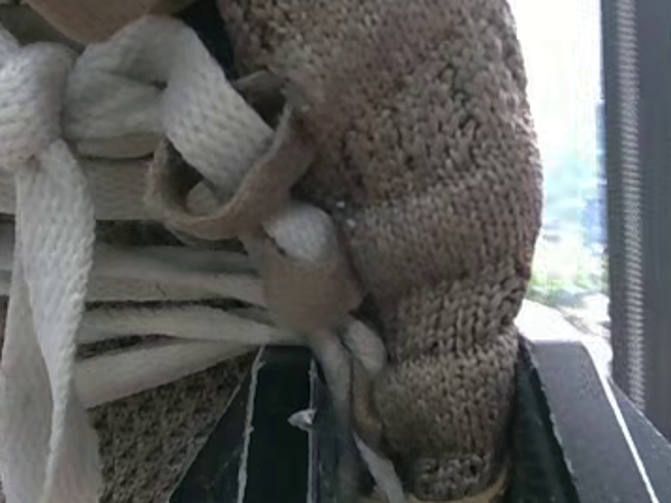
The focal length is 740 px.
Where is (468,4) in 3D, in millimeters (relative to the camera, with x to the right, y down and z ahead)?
(13, -24, 71)

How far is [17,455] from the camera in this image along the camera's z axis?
0.085 metres

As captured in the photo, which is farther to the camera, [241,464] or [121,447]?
[121,447]

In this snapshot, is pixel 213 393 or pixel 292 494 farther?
pixel 213 393

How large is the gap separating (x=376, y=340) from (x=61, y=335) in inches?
1.33

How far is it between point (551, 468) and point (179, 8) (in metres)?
0.058

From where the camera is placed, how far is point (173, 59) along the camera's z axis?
0.072m

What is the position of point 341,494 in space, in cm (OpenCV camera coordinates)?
(0.1, 2.7, 8.0)

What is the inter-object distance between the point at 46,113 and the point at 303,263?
0.029m

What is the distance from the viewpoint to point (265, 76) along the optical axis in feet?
0.234

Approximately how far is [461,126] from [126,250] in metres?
0.041

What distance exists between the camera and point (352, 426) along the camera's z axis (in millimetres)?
82

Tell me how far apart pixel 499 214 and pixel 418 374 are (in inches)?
0.73

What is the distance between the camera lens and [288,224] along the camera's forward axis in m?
0.076

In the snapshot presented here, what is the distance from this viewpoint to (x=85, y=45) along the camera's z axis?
74 mm

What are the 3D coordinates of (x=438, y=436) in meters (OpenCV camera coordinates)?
(0.011, 0.020, 0.077)

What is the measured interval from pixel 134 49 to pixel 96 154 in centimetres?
1.2

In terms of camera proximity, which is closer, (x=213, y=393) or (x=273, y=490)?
(x=273, y=490)

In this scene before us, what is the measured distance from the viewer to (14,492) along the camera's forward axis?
84 mm

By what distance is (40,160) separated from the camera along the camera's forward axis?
7.3cm

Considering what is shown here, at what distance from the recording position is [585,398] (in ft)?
0.245
